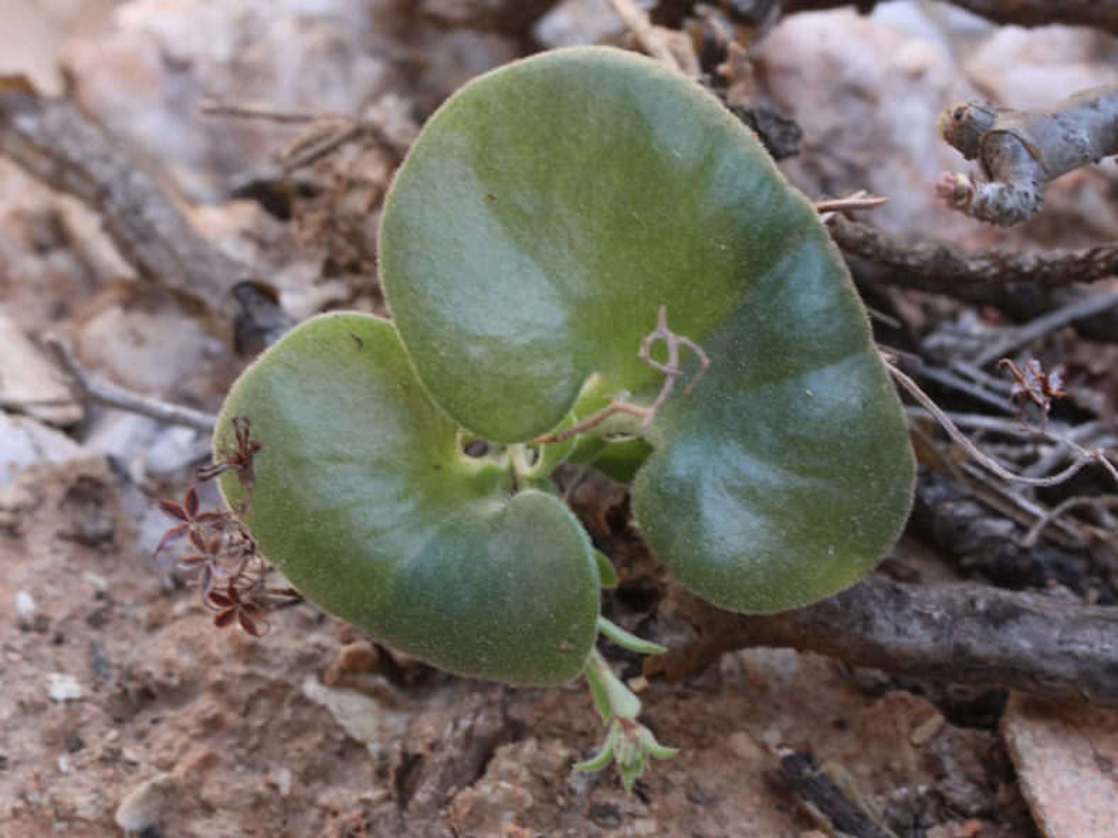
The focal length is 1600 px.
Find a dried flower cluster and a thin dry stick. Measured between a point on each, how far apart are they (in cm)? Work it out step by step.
Dried flower cluster: at (226, 545), depth ≈ 18.0 cm
Thin dry stick: at (985, 458), depth ≈ 17.4 cm
Offset in the image plane ≈ 8.4 cm
Depth offset = 18.0 - 17.4 = 0.6 cm
Distance = sqrt(offset in the image plane^2 + depth offset^2) = sqrt(8.4^2 + 0.6^2) = 8.4 cm
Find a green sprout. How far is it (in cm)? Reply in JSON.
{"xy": [583, 360], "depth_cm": 17.3}
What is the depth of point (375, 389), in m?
0.18
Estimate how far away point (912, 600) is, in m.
0.19
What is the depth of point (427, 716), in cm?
20.2
